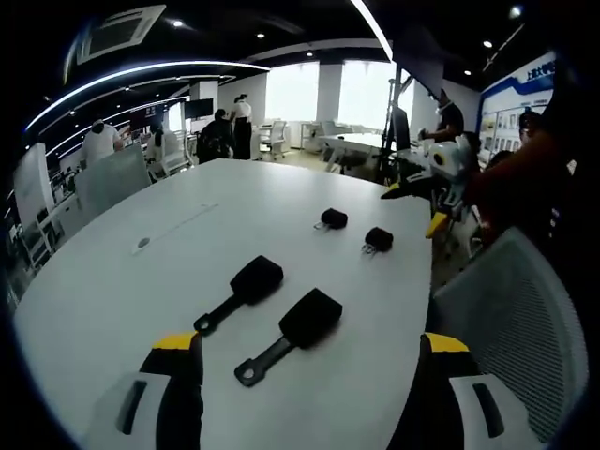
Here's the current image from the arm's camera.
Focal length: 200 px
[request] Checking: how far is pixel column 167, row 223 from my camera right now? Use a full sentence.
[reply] The distance from the camera to pixel column 167, row 223 is 44.1 centimeters.
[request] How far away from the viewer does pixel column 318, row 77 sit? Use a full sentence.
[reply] Relative to the camera, pixel column 318, row 77 sits at a depth of 320.5 centimeters.
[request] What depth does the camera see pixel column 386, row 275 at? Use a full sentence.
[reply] Pixel column 386, row 275 appears at a camera distance of 32.4 centimeters.
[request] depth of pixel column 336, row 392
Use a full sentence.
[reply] From the lens, pixel column 336, row 392 is about 17.3 centimeters away.
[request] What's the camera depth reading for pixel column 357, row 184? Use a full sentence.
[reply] Seen from the camera, pixel column 357, row 184 lies at a depth of 67.1 centimeters.
